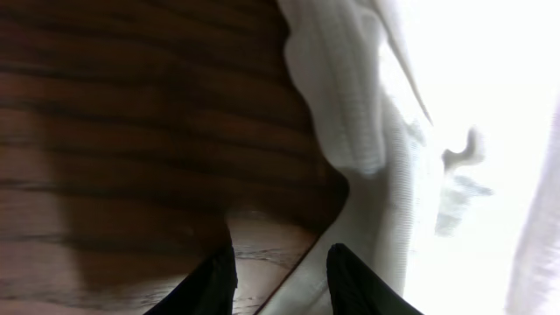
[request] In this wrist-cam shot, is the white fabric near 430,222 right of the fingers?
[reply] Yes
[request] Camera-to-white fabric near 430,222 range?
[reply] 12.0 cm
